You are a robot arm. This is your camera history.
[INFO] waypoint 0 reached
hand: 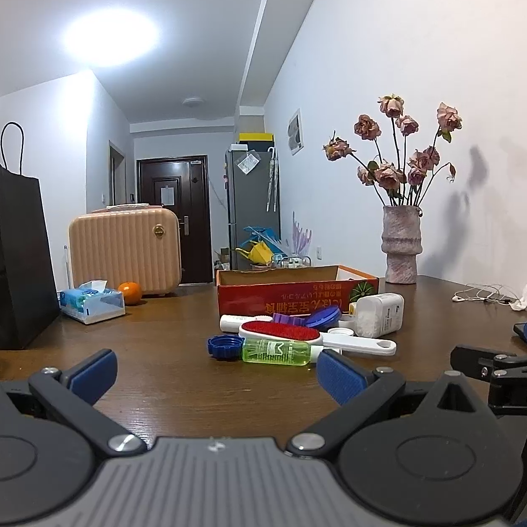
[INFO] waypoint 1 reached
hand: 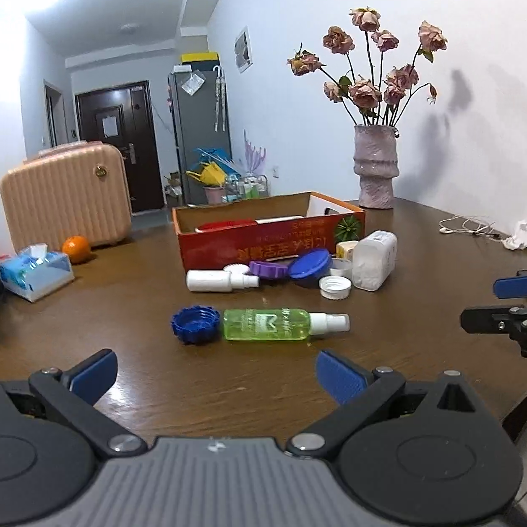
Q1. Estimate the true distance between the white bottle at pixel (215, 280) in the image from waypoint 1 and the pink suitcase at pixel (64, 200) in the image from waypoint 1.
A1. around 17.2 inches

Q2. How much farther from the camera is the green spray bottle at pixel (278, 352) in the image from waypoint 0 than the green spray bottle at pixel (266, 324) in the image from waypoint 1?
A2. 2.9 inches

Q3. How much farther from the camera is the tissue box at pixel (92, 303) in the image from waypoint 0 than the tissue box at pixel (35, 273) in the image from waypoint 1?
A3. 5.2 inches

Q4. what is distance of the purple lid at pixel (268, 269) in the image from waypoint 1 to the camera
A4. around 16.8 inches

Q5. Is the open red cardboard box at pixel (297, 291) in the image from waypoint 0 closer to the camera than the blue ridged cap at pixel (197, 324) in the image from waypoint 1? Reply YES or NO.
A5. NO

